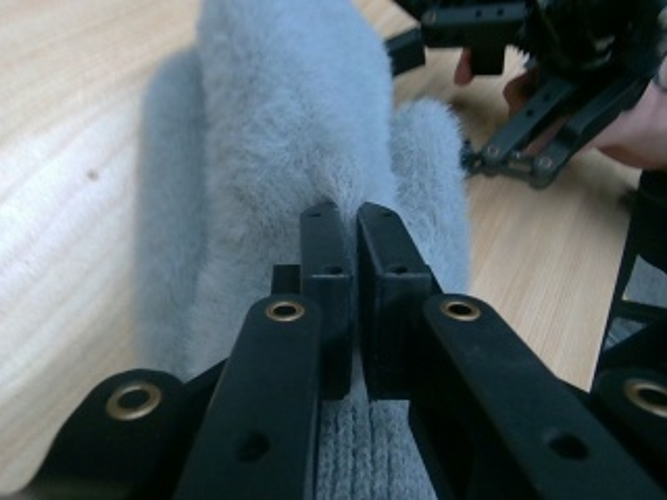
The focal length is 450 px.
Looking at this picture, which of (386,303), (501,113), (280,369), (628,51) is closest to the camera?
(280,369)

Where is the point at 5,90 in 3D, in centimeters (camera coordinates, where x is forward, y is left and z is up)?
(16.7, 12.6, 6.1)

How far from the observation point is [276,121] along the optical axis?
0.455ft

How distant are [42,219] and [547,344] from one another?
0.237 meters

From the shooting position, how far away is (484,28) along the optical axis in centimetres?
22.7

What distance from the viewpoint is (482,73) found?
265 mm

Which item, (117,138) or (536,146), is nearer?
(117,138)

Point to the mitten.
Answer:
(290, 126)

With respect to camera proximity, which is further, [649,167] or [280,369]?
[649,167]

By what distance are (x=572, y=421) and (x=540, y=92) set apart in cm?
19.1

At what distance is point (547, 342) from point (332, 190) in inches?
6.72

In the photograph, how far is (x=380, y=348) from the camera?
88 millimetres

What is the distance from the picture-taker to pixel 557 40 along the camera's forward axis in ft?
0.677

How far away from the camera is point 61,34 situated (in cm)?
18.9

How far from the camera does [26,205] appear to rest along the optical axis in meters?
0.153

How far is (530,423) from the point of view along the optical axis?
0.054 metres

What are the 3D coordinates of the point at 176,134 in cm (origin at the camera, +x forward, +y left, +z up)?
(19.2, 6.8, 5.0)

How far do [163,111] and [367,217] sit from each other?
5.02 inches
